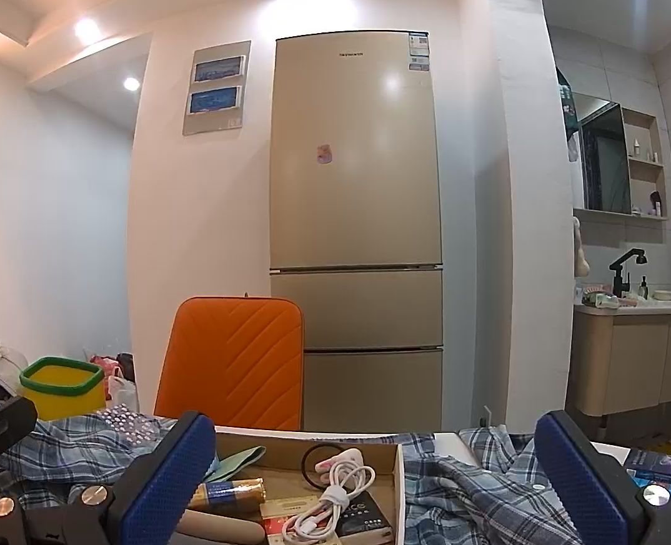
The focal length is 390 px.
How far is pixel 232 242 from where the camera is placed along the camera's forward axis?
66.46 inches

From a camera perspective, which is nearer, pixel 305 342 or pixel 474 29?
pixel 305 342

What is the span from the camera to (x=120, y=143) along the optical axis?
3.17 meters

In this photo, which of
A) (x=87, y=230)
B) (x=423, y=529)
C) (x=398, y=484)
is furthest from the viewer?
(x=87, y=230)

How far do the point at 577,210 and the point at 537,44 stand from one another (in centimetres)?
77.8

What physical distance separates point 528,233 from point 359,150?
1.990 ft

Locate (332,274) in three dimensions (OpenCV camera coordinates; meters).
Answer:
(-0.010, 0.005, 1.129)

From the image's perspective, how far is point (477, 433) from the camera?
45.0cm

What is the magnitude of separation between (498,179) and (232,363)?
3.574 ft

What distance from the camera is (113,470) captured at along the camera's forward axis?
1.118ft

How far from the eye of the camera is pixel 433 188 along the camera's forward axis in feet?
3.62

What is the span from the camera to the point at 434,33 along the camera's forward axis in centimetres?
159.1

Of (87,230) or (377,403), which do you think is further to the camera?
(87,230)

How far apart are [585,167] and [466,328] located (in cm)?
95.4

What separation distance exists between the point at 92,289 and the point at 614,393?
3.66m

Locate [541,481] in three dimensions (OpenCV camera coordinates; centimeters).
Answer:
(20.4, 20.9, 30.4)

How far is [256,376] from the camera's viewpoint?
2.361 ft

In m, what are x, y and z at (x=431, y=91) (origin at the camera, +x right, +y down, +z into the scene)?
(0.290, -0.583, 1.101)

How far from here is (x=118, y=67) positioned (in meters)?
2.10

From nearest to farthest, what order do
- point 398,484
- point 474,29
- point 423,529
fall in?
point 423,529, point 398,484, point 474,29

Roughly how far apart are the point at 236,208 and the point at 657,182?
212.1 cm

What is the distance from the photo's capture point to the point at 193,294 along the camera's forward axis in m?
1.71
